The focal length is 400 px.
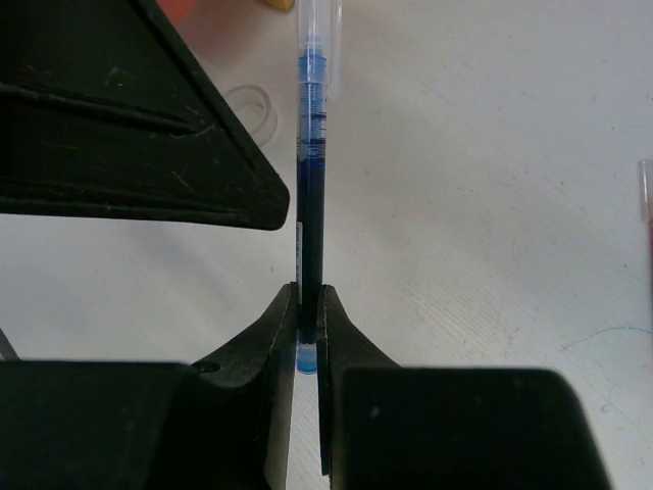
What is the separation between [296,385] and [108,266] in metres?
0.189

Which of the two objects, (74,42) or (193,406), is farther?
(74,42)

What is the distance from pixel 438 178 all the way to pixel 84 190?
252mm

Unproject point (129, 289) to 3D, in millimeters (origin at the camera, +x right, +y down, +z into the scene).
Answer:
(-162, 31, 325)

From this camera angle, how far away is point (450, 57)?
320 millimetres

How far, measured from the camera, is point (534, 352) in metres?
0.256

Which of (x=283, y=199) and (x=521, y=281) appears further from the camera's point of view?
(x=521, y=281)

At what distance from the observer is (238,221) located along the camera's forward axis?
0.111m

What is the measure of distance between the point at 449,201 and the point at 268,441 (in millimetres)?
246

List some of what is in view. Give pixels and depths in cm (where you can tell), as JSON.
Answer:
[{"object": "thin blue-ink pen", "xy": [309, 153], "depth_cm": 12.9}, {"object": "small clear tape ring", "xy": [255, 112]}]

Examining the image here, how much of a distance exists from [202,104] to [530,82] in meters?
0.290

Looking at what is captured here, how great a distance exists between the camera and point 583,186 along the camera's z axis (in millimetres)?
275

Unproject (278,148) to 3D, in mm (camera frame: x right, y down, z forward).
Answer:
(-40, -85, 330)

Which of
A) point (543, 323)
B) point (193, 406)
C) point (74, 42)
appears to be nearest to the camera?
point (193, 406)

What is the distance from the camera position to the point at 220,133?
0.103m

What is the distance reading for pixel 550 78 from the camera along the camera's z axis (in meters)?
0.299

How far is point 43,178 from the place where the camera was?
0.286 ft

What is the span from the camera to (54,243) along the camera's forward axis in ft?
1.152
